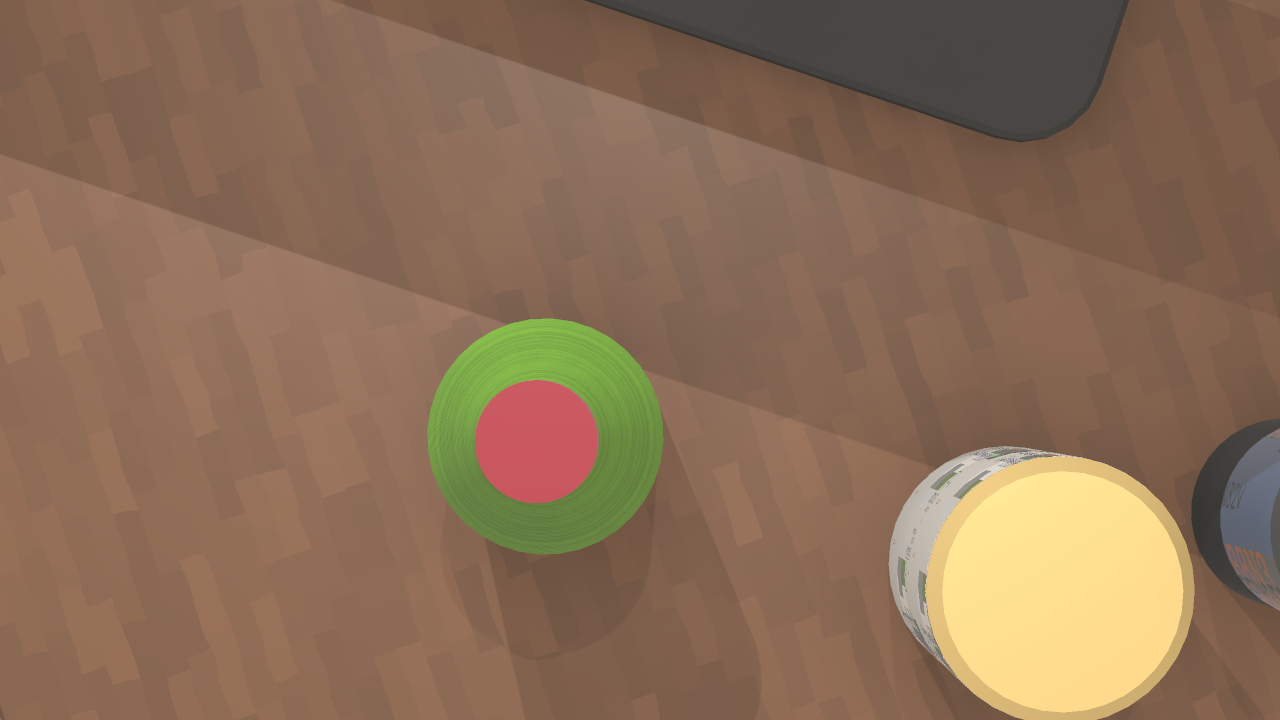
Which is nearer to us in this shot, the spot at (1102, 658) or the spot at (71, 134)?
The spot at (1102, 658)
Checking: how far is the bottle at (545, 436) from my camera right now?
Around 23.5 inches
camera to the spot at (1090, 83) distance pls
Around 30.5 inches
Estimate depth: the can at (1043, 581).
Around 26.5 inches
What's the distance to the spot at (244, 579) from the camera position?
Around 30.8 inches
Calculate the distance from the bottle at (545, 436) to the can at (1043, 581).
Around 6.3 inches
